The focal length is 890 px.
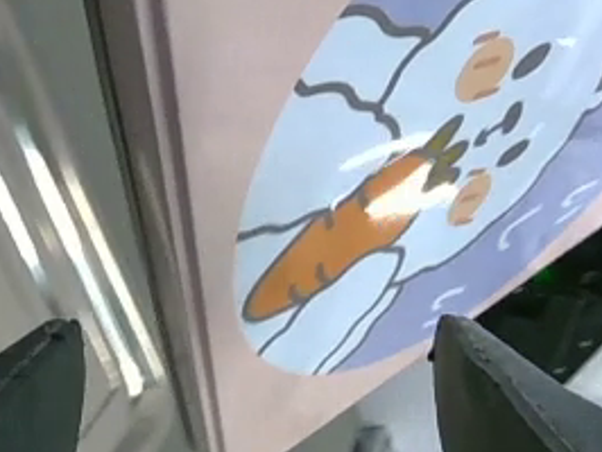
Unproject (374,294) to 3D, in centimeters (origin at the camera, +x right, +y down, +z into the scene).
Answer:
(1.7, 1.6, 20.3)

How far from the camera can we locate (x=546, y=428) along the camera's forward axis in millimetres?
96

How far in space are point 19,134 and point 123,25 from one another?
395 mm

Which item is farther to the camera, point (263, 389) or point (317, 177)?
point (263, 389)

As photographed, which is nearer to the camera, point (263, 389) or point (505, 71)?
point (505, 71)

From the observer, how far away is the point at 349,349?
21.5 centimetres

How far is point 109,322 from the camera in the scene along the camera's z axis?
0.52 m

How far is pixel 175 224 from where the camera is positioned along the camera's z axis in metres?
0.14

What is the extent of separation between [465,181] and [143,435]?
37.4 centimetres

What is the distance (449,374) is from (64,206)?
0.40 metres

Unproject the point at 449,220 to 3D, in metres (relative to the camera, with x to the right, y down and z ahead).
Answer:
(0.033, -0.001, 0.202)

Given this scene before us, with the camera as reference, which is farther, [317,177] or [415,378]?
[415,378]

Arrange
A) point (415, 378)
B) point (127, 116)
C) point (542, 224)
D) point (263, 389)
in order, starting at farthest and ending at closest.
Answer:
point (415, 378), point (542, 224), point (263, 389), point (127, 116)

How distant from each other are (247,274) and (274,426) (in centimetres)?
7.1

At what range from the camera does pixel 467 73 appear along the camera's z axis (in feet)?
0.53

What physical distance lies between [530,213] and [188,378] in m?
0.10

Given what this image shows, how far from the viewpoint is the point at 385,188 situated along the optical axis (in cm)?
17.1

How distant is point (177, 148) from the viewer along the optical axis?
0.419 feet

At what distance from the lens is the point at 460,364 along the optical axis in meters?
0.13

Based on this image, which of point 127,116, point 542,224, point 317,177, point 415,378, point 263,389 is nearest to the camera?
point 127,116

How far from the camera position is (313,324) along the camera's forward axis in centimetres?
19.4

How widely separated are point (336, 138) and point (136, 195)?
3.4 centimetres

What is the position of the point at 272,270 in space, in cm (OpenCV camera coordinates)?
(-0.5, 0.8, 16.7)
